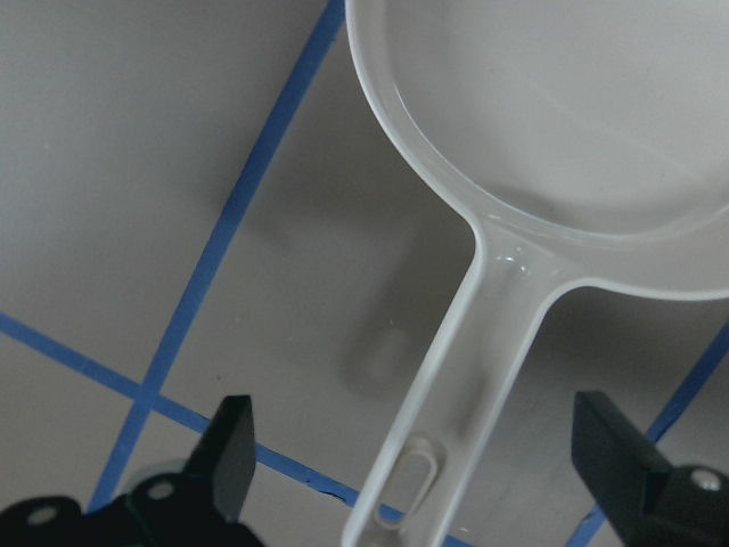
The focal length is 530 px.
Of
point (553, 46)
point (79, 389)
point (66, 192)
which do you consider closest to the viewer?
point (553, 46)

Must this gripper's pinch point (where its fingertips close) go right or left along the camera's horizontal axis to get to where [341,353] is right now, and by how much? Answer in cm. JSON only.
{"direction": "left", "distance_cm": 2.8}

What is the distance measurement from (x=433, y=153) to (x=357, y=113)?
39 mm

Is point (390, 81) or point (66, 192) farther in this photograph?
point (66, 192)

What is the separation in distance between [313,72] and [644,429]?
23.6 cm

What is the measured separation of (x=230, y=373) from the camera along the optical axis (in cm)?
26.7

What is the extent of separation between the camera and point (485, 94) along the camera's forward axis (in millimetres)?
233

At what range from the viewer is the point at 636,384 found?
0.863 feet

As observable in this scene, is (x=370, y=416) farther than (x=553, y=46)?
Yes

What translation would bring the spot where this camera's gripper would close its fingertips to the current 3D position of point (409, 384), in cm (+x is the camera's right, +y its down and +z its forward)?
(0.6, 1.7, 10.7)

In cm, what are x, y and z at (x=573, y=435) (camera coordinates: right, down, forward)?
(5.4, 4.4, 14.4)

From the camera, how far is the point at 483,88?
23.2 centimetres

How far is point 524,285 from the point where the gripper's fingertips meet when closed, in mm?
94

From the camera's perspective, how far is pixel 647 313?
0.255 m

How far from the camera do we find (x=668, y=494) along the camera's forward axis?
96 mm

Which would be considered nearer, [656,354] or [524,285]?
[524,285]

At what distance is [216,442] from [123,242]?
0.557ft

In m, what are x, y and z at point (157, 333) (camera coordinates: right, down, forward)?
(-0.107, 0.030, 0.264)

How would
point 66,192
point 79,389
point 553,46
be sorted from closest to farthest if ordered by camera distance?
point 553,46, point 66,192, point 79,389

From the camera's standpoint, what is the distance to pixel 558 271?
219mm

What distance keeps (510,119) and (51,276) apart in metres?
0.229

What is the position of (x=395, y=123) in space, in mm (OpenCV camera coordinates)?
(9, -61, 220)

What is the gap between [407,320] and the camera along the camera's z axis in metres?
0.259

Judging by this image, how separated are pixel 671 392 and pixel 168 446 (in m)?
0.256

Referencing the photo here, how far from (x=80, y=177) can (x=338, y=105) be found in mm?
125

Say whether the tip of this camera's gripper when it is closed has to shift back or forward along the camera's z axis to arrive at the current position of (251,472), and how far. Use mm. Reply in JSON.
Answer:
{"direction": "back", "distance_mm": 21}

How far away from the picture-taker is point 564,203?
241 millimetres
